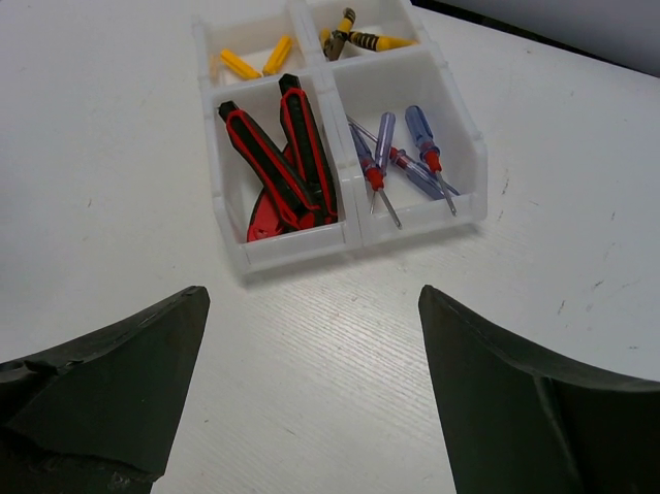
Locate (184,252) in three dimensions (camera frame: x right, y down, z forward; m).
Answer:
(-0.151, 0.005, 0.419)

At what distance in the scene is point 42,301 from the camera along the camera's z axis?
40.7cm

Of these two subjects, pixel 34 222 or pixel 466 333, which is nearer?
pixel 466 333

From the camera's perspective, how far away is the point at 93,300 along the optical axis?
403 mm

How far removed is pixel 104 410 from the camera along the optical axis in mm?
83

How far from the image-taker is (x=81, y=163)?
1.588ft

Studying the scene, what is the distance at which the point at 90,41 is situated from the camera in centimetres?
58.4

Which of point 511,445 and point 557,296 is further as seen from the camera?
point 557,296

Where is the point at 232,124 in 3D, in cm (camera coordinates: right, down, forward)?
(-9.6, -12.2, 40.1)

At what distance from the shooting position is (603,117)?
0.453 metres

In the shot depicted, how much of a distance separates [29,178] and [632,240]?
663 mm

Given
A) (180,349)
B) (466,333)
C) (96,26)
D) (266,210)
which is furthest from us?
(96,26)

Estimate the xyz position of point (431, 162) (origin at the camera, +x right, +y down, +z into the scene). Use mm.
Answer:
(100, -83, 399)

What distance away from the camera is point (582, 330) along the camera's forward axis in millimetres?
353

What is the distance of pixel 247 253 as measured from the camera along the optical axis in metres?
0.367

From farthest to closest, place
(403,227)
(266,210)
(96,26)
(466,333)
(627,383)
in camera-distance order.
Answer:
(96,26) > (266,210) > (403,227) > (466,333) > (627,383)

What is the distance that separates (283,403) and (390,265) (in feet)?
0.528

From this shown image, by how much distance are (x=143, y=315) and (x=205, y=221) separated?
0.335 meters

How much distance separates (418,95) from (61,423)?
441mm

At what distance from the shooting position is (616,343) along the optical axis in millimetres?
345

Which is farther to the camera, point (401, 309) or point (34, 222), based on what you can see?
point (34, 222)

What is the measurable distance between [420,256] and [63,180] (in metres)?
0.420

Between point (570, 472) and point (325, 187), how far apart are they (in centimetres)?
34.7
